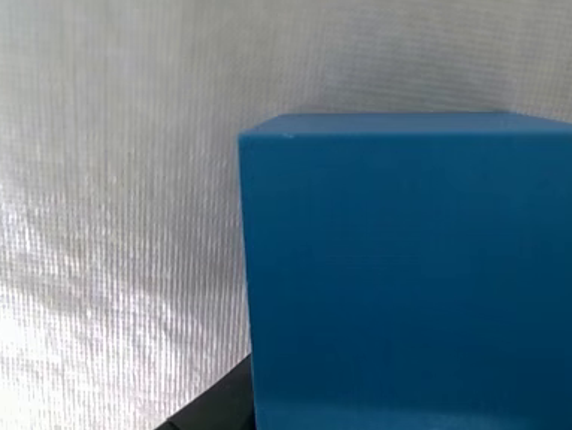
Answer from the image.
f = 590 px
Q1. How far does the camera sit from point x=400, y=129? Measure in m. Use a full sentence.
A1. Point x=400, y=129 sits 0.067 metres from the camera.

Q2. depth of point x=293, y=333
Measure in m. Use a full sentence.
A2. The camera sees point x=293, y=333 at a depth of 0.069 metres.

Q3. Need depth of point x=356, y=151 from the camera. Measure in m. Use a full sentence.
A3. Point x=356, y=151 lies at roughly 0.064 metres from the camera.

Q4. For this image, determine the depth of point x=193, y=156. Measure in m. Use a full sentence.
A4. The distance from the camera to point x=193, y=156 is 0.109 metres.

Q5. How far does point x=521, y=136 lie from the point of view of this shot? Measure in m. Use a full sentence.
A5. The z-distance from the camera to point x=521, y=136 is 0.062 metres.

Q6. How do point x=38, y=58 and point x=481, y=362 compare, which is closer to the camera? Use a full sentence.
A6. Checking point x=38, y=58 against point x=481, y=362, the one with less depth is point x=481, y=362.

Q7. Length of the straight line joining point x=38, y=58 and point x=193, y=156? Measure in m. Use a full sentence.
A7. Measured point to point, point x=38, y=58 and point x=193, y=156 are 0.031 metres apart.

